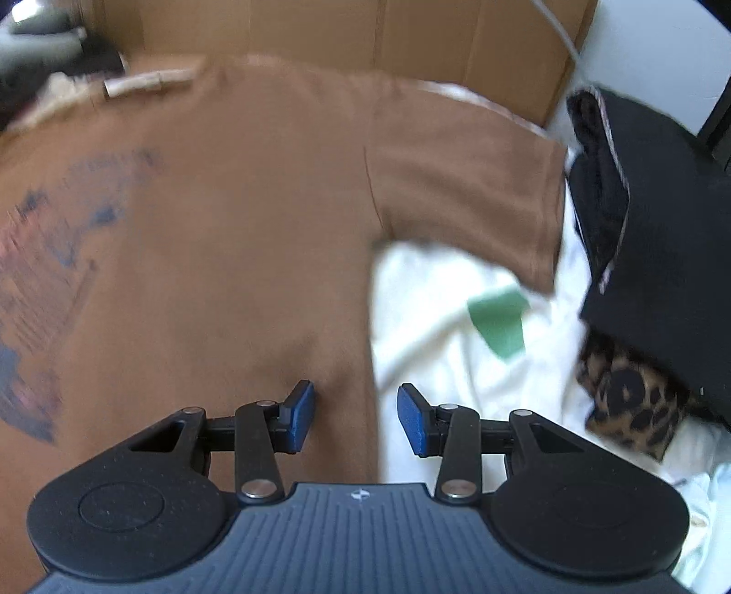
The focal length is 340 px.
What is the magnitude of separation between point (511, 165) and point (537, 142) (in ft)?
0.193

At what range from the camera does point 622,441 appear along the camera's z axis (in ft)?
0.478

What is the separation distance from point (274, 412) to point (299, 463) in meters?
0.060

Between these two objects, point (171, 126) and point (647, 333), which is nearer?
point (647, 333)

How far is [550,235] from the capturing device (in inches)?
8.38

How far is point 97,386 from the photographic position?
0.461ft

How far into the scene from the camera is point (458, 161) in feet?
0.805

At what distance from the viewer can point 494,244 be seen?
207 mm

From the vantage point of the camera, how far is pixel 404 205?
215mm

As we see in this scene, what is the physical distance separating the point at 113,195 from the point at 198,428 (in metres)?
0.244

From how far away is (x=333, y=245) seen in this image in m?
0.199

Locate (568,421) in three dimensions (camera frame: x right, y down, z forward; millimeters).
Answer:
(118, 64, 161)

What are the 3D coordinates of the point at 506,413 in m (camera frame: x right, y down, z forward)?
(0.075, 0.054, 0.160)

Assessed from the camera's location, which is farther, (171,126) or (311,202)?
(171,126)

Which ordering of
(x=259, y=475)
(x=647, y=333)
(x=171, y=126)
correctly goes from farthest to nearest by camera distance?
(x=171, y=126)
(x=647, y=333)
(x=259, y=475)

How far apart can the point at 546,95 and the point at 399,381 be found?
0.367 metres

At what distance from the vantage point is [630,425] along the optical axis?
14.0 centimetres

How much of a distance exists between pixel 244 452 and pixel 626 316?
0.190 metres

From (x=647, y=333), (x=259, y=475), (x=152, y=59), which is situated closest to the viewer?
(x=259, y=475)

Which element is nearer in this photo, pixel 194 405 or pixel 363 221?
pixel 194 405

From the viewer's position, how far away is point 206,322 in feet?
0.553

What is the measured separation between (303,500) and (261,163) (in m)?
0.241

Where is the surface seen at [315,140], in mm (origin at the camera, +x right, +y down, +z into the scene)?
(-38, -137, 249)
